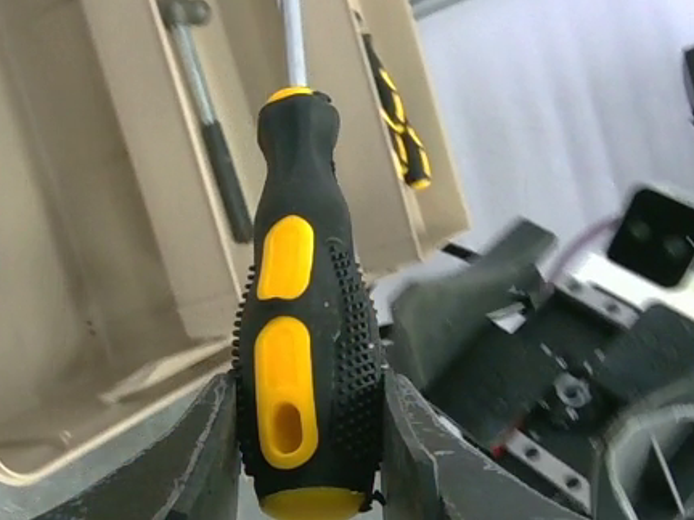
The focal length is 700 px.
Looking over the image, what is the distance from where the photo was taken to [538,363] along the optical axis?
0.997 ft

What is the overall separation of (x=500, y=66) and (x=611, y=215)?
24.0cm

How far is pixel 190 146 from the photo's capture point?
37.4 cm

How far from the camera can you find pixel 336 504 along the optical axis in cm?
12.6

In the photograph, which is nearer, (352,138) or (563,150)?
(352,138)

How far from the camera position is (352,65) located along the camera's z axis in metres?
0.457

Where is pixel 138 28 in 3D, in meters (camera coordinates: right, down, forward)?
(-0.111, -0.123, 0.373)

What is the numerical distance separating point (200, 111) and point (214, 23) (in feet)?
0.266

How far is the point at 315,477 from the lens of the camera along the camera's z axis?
0.123m

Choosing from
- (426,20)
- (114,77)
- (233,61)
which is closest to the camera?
(114,77)

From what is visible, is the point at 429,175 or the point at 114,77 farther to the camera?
the point at 429,175

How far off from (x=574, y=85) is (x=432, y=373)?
682 millimetres

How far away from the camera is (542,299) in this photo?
0.334 meters

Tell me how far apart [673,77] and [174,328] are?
0.669m

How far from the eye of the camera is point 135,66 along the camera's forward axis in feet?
1.242

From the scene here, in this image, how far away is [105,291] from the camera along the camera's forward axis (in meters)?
0.487

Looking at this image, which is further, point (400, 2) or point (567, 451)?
point (400, 2)

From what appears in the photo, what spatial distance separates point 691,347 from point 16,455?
301mm

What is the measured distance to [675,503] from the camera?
248mm

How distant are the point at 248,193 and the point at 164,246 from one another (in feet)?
0.330

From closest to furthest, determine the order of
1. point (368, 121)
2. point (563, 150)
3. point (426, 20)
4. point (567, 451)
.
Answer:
point (567, 451)
point (368, 121)
point (563, 150)
point (426, 20)

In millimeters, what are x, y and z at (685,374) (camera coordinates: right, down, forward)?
(127, 44, 264)

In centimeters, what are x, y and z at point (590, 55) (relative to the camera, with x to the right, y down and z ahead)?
(29.6, -24.9, 87.2)
